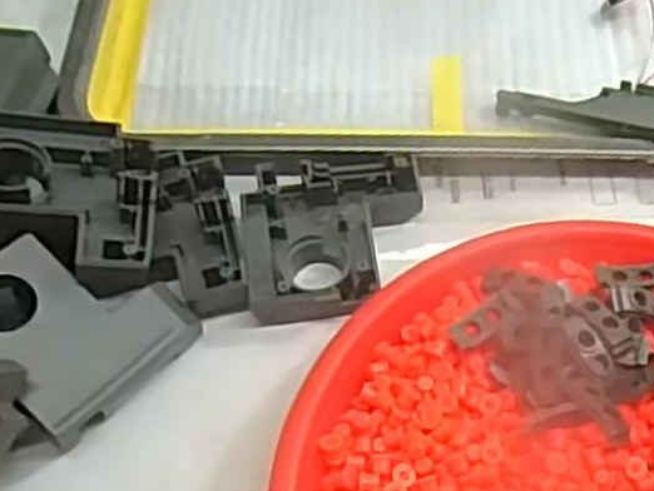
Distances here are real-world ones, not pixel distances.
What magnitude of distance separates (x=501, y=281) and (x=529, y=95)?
0.127 meters

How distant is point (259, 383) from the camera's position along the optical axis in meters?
0.415

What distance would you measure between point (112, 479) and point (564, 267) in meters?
0.210

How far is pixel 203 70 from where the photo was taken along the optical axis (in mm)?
517

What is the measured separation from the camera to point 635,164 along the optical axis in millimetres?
448

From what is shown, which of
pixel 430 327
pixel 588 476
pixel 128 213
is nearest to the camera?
pixel 588 476

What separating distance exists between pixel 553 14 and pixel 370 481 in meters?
0.299

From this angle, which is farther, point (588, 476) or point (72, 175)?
point (72, 175)

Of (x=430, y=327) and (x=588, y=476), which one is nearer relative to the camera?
(x=588, y=476)

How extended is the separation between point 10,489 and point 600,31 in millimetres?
371

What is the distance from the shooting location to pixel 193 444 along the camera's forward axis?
0.397m

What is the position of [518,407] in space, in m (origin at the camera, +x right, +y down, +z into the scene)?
(0.076, 0.065, 0.363)

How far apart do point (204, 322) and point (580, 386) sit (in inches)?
6.74

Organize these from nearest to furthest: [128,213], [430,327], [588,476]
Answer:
[588,476], [430,327], [128,213]

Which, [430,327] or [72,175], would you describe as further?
[72,175]

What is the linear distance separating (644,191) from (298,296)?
183mm

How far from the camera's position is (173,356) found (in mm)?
420

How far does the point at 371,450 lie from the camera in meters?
0.368

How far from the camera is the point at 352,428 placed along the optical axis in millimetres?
373

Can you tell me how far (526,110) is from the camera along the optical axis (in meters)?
0.477

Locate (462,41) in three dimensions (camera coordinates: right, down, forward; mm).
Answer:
(75, -112, 517)

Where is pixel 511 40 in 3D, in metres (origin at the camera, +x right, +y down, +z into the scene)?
(0.102, -0.113, 0.514)

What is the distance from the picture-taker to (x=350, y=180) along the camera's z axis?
45.7cm
